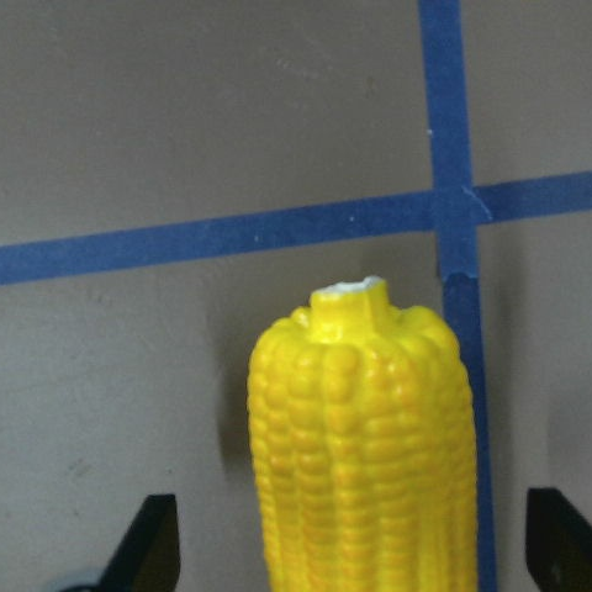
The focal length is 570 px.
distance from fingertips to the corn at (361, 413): 6.0 cm.
